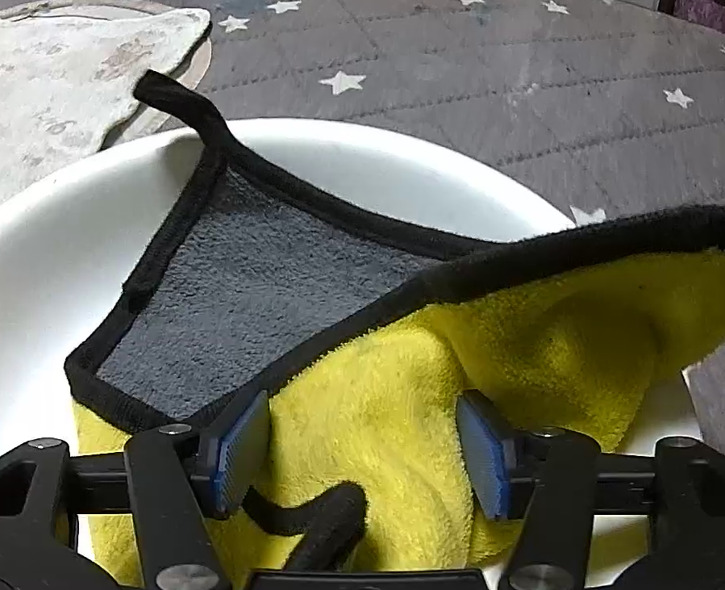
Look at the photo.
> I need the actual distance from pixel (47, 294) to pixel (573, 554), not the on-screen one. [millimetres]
It's about 175 millimetres.
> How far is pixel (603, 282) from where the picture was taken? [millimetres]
About 104 millimetres.
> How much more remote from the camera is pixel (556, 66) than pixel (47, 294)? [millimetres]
I'd say 141 millimetres.
